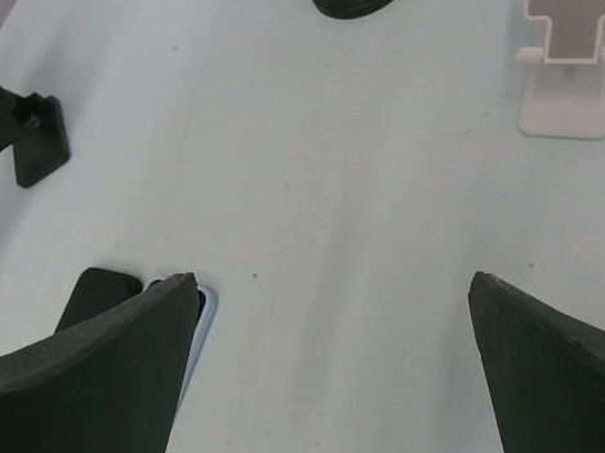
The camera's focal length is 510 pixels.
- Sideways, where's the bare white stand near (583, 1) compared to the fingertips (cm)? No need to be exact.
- Looks like 16 cm to the right.
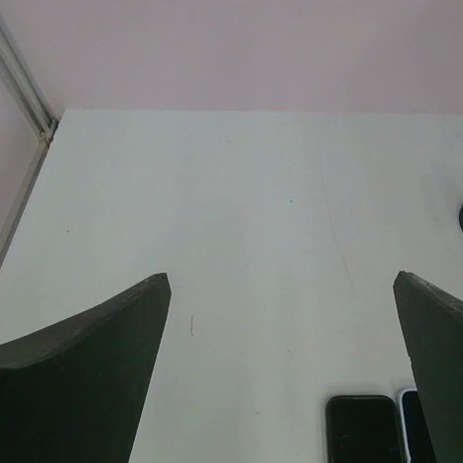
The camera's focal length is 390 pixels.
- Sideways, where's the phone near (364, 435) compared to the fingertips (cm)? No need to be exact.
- Looks like 8 cm to the right.
